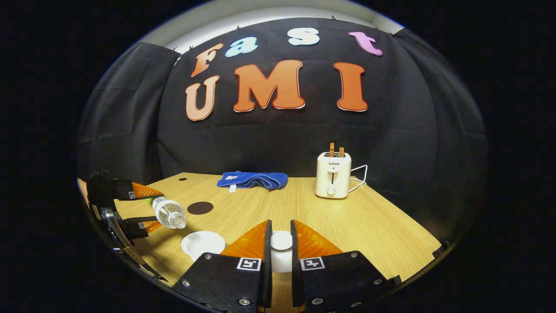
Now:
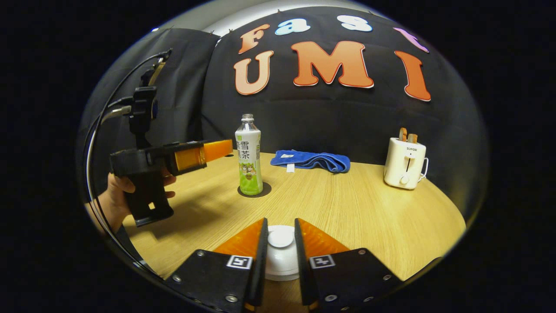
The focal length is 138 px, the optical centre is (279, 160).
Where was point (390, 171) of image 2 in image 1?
[317, 184]
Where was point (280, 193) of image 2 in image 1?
[219, 210]
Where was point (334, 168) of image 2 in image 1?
[269, 186]
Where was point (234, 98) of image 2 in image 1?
[185, 122]
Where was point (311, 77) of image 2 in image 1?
[248, 103]
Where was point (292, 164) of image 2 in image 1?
[234, 185]
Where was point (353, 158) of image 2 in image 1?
[292, 173]
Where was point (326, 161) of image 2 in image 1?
[262, 180]
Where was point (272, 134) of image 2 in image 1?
[218, 158]
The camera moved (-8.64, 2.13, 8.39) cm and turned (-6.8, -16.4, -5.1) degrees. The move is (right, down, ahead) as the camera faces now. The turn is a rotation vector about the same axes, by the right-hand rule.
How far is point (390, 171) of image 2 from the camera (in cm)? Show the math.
Same point in image 1: (317, 184)
Lens distortion: too large to triangulate
Depth ≈ 32.1 cm
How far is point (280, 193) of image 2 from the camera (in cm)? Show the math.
Same point in image 1: (219, 210)
Lens distortion: too large to triangulate
Depth ≈ 35.1 cm
